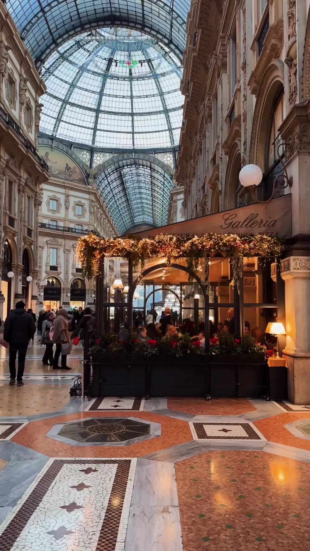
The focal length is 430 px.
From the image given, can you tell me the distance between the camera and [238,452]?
200 inches

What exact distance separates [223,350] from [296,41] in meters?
5.71

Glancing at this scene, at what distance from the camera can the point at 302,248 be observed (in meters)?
7.62

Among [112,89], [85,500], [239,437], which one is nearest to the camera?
[85,500]

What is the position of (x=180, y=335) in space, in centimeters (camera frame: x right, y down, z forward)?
(50, 118, 851)

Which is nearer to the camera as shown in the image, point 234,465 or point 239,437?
point 234,465

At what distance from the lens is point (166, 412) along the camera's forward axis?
698cm

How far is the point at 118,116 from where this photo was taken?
6081 cm

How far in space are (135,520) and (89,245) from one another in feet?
19.5

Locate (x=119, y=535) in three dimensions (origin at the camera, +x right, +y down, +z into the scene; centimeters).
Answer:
(-27, 193, 319)

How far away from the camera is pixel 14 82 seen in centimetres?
2772

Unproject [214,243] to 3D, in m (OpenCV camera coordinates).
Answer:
(1.15, -0.62, 8.34)

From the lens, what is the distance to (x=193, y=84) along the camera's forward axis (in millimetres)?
21719

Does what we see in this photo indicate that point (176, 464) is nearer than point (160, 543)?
No

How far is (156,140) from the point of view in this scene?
203ft

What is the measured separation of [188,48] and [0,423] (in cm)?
2018

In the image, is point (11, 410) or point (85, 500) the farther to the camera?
point (11, 410)

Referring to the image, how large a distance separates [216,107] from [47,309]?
36.8 meters

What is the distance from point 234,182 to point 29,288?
69.6 feet

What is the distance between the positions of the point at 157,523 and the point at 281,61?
28.1 feet

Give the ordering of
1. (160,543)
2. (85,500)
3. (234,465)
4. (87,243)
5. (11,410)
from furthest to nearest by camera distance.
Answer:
1. (87,243)
2. (11,410)
3. (234,465)
4. (85,500)
5. (160,543)

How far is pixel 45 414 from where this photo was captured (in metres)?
6.96

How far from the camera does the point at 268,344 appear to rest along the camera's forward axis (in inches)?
344
